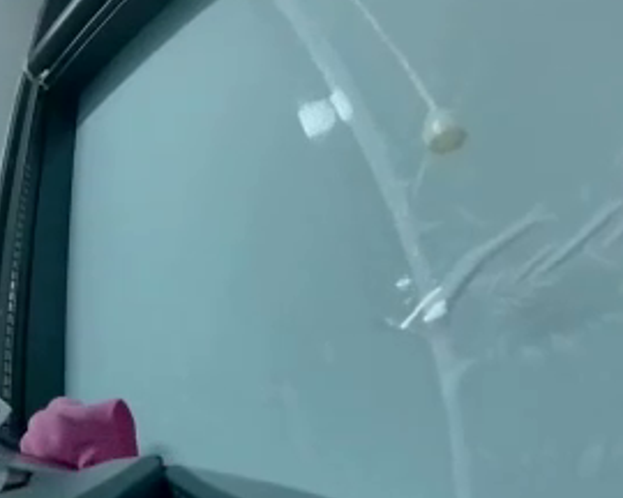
Operator: Okay, the spot at pixel (365, 104) versus the cloth at (81, 429): which one's closer to the camera? Tell me briefly.
Robot: That's the cloth at (81, 429).
Operator: Given 19 centimeters, is the spot at pixel (88, 148) nearer the camera than that?
Robot: no
Operator: Tell me how far into the scene the spot at pixel (377, 137) sits, measured from the camera. Tell me briefly.
Robot: Maybe 27.3 centimeters.
Operator: the camera and the spot at pixel (178, 365) less than 20 centimeters apart?
Robot: no
Operator: What's the depth of the spot at pixel (95, 17) in this frame? Tell me briefly.
Robot: About 42.2 centimeters.
Operator: The spot at pixel (460, 153) is it farther from camera than the spot at pixel (241, 79)?
Robot: no
